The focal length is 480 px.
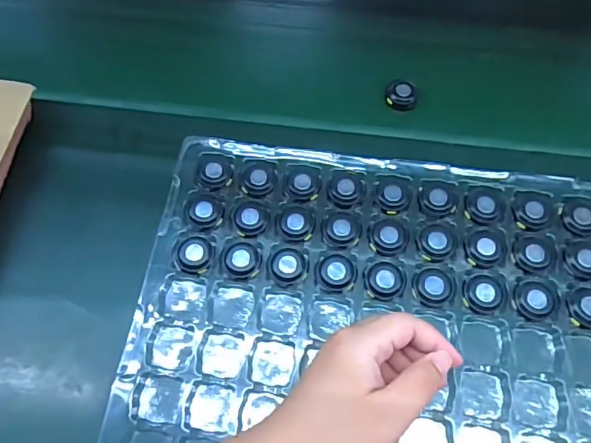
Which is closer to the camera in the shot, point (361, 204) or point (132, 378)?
point (132, 378)

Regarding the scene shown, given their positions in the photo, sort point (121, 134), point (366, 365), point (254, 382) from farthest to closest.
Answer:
point (121, 134)
point (254, 382)
point (366, 365)

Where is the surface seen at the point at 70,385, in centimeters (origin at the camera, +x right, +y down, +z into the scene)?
(-16.8, 12.2, 35.6)

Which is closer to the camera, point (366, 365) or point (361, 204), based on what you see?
point (366, 365)

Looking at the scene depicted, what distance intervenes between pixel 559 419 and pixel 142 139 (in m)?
0.395

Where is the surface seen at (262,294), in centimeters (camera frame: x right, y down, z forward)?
(-2.5, 5.6, 36.4)

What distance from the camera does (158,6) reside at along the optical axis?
52.7 cm

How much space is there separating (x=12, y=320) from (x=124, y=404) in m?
0.122

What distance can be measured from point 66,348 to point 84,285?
0.051 metres

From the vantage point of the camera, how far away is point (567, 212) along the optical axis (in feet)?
1.254

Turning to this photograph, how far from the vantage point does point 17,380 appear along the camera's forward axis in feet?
1.158

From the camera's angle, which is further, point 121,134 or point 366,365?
point 121,134

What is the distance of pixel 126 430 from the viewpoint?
32.9 cm

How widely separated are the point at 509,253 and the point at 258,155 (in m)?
0.218

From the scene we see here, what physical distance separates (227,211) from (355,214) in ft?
0.345

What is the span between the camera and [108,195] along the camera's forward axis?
0.410m

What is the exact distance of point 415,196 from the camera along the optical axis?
0.392 m

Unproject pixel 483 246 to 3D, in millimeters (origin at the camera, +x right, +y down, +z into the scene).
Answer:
(147, 20, 373)

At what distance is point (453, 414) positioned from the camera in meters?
0.324

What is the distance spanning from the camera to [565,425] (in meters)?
0.325

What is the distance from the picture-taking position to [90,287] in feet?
1.275

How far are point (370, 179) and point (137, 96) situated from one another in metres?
0.234

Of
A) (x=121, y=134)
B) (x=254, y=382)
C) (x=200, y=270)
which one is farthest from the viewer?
(x=121, y=134)
